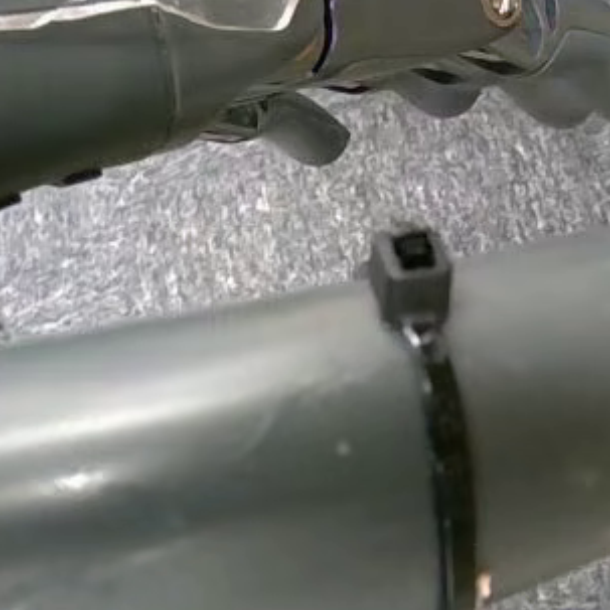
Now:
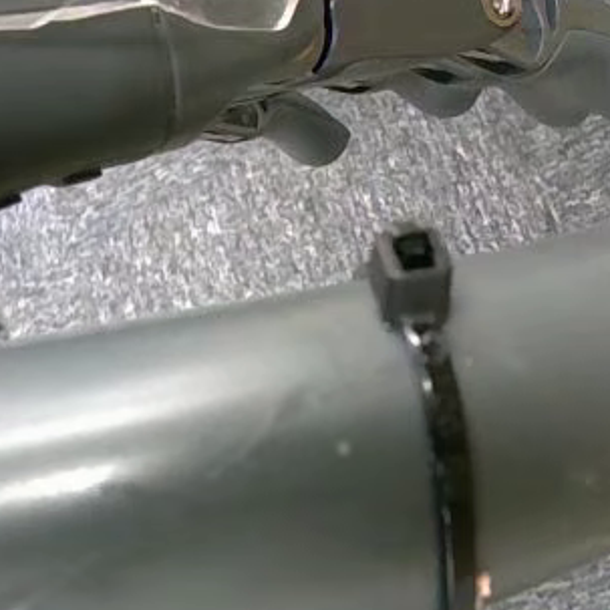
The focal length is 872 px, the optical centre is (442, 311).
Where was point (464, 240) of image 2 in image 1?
[515, 242]
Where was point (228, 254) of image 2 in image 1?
[275, 233]
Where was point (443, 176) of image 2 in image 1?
[500, 173]
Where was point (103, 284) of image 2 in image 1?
[147, 252]
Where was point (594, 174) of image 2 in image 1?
out of view
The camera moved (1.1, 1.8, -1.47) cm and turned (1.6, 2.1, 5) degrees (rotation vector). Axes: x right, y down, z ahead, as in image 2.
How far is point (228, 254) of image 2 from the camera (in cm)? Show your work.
Same point in image 1: (275, 233)
Lens distortion: small
Corrected for the turn = (275, 233) rotated by (-1.6, -2.1, -5) degrees = (237, 273)
Shift in y = 273 - 254 = 19 px
Pixels from centre = 273 - 311 = -38 px
Depth = (focal length × move down - pixels from centre × move ahead) / shift = (872 × 1.8 - (-38) × (-1.47)) / 19 = (1569.6 - 55.86) / 19 = 1513.74 / 19 = 79.7 cm
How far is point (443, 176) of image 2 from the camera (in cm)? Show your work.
Same point in image 1: (500, 173)
Lens distortion: small
Corrected for the turn = (500, 173) rotated by (-1.6, -2.1, -5) degrees = (457, 195)
Shift in y = 195 - 176 = 19 px
Pixels from centre = 195 - 311 = -116 px
Depth = (focal length × move down - pixels from centre × move ahead) / shift = (872 × 1.8 - (-116) × (-1.47)) / 19 = (1569.6 - 170.52) / 19 = 1399.08 / 19 = 73.6 cm
